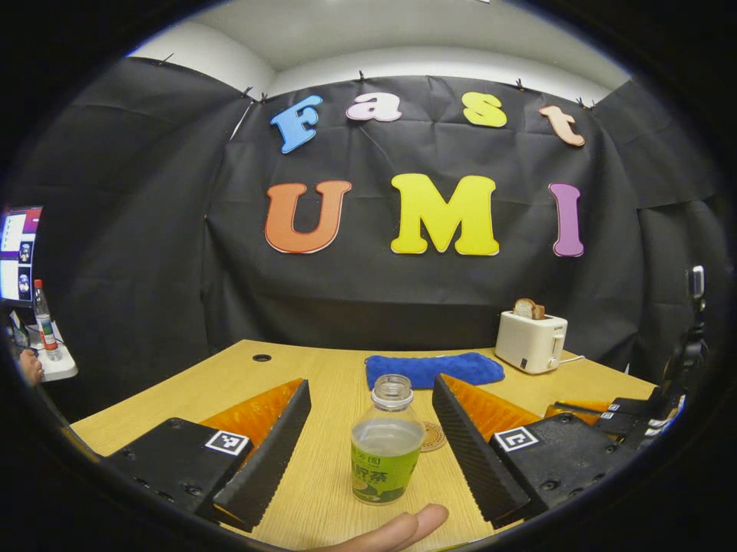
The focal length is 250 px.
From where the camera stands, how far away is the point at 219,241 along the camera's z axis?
2.394 ft

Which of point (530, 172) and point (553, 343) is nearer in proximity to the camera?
point (553, 343)

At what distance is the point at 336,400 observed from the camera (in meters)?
0.39

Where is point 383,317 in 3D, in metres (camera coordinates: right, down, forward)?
(0.043, 0.135, 0.681)

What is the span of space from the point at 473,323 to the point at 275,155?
3.146ft

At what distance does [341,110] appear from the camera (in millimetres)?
739

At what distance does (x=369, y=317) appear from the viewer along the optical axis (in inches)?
26.97

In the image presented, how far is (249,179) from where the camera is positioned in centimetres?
75.4

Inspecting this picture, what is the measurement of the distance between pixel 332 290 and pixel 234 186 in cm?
58.0

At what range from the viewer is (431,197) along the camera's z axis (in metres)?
0.67

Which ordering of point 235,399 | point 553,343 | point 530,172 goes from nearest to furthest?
point 235,399
point 553,343
point 530,172

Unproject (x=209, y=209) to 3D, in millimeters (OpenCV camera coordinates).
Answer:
(-585, -281, 730)

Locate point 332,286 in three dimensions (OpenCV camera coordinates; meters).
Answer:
(-0.102, 0.034, 0.689)

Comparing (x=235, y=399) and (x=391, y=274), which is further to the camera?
(x=391, y=274)

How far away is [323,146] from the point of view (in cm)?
74.5

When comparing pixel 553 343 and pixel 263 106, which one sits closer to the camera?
pixel 553 343

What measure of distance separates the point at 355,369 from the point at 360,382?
0.251 feet

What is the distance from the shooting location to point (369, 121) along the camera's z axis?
27.95 inches

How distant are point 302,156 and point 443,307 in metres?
0.75

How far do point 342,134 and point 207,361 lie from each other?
36.22 inches

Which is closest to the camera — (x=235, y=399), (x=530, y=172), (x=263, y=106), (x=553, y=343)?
(x=235, y=399)

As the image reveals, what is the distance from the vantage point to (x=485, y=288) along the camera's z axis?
65.1 centimetres

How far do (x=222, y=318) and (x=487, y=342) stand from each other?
0.89m
